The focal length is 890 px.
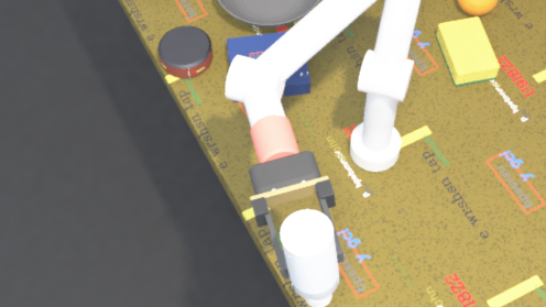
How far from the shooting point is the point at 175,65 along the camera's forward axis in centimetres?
138.2

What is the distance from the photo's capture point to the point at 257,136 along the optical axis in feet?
3.346

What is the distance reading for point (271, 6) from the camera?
1.476 meters

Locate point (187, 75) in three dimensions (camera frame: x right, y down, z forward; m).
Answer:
(-0.134, -0.123, 1.397)

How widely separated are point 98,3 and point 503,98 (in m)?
1.267

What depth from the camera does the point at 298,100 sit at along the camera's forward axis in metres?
1.384

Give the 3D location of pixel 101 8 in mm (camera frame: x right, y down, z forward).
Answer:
(-444, -377, 2299)

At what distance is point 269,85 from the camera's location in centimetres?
105.6

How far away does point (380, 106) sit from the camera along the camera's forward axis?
1.193 meters

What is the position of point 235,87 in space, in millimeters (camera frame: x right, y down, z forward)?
(-45, -79, 1067)

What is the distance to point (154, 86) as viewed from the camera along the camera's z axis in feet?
7.116

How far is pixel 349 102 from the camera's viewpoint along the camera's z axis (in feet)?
4.526

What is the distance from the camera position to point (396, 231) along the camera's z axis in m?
1.267
